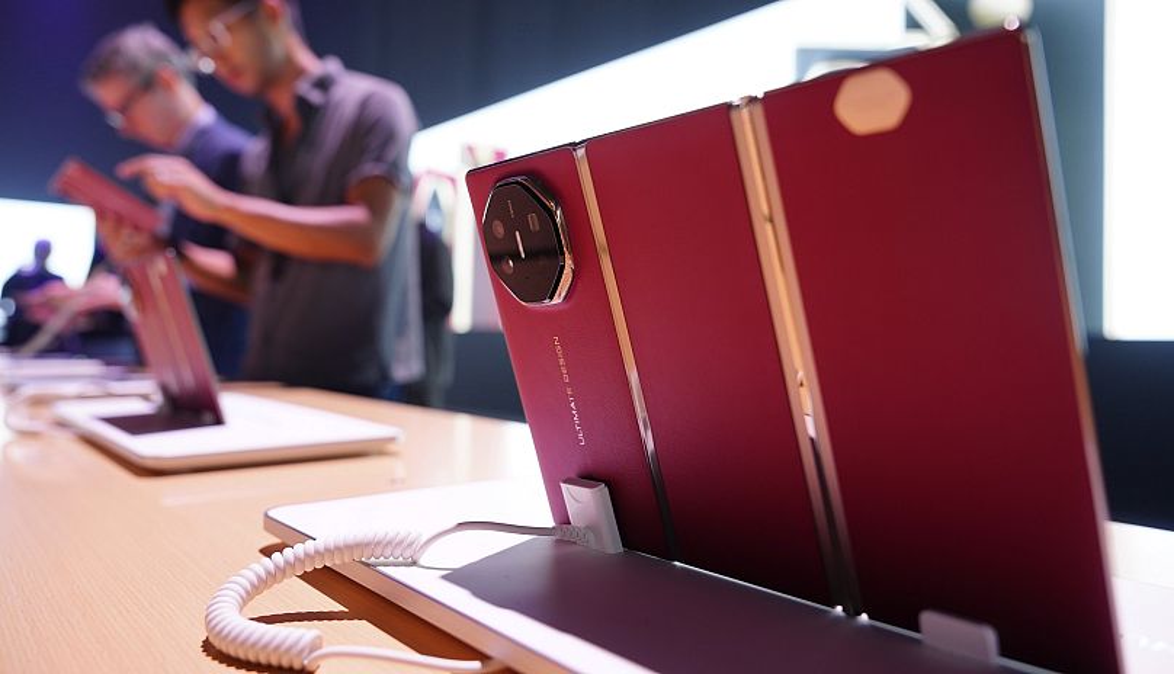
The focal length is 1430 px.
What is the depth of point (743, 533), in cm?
44.7
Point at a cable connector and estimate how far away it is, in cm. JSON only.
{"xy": [593, 513], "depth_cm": 47.6}
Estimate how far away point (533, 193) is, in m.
0.456
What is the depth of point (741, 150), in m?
0.420
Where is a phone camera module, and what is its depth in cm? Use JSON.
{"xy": [528, 241], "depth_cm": 46.4}
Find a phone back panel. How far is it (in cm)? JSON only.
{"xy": [706, 349], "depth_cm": 43.9}
